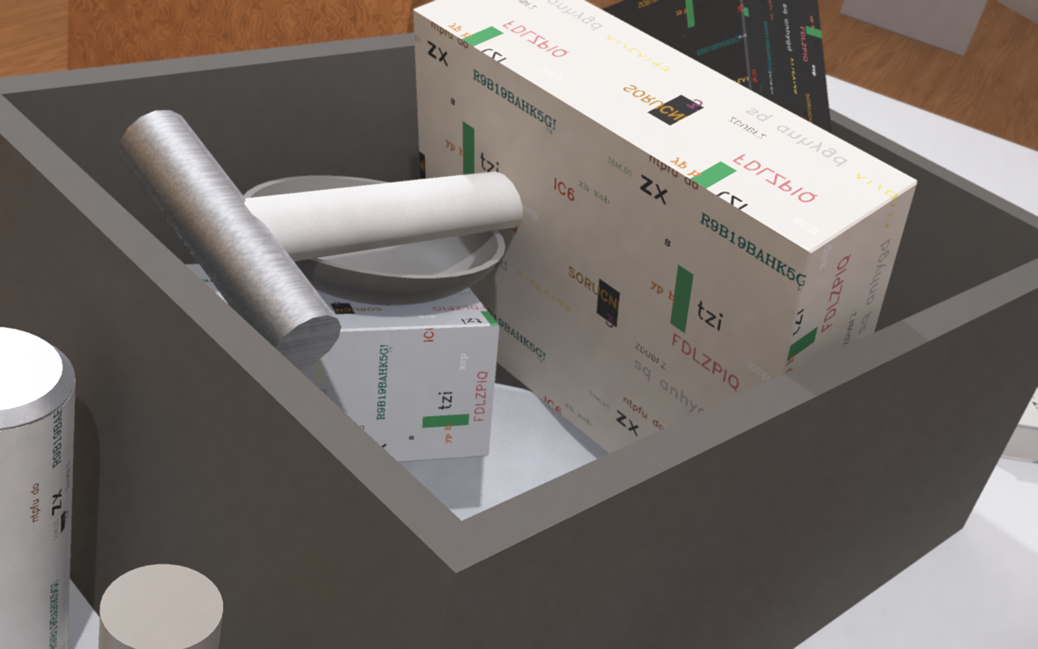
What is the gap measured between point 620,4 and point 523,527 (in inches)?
13.13

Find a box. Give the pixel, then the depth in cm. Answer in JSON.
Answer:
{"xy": [649, 213], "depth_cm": 47.1}

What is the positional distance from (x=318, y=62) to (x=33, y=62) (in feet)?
6.478

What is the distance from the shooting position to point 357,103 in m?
0.606

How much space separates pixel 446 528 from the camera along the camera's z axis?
326 millimetres

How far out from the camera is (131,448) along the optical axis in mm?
435

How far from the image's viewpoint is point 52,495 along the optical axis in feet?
1.350

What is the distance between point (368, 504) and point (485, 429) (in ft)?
0.610

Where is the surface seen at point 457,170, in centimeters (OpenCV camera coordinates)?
(-2.7, -6.9, 56.1)

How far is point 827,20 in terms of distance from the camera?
3702 millimetres

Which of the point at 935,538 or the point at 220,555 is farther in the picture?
the point at 935,538

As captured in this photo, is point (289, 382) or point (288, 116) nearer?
point (289, 382)

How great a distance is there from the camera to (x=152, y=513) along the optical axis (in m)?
0.435

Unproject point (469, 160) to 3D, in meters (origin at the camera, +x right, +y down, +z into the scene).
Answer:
(-0.021, -0.072, 0.549)

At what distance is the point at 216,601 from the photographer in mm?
322

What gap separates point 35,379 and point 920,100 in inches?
124.33

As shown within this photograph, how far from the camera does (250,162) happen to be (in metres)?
0.579

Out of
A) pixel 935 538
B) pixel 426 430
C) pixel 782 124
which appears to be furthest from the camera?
pixel 935 538
